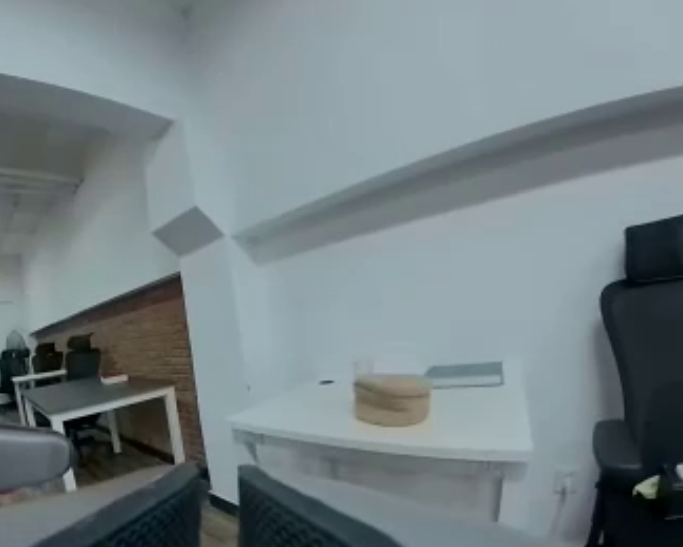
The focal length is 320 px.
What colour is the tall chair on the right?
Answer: The chair is black.
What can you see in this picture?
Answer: I can see an office-like room with a white table holding a round tan container, a black chair to the right, and more desks and chairs in the background on the left.
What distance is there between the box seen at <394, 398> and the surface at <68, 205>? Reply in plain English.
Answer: Around 406.3 cm.
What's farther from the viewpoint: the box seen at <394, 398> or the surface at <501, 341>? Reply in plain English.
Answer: The surface at <501, 341> sits farther back.
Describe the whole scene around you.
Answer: I'm in an office-like room with white walls, and in front of me is a white table with a round tan container and a flat grey-green item on it. A black chair with a headrest stands to the right. On the left, more desks and dark chairs stretch into the background beside a brick-patterned section of wall.
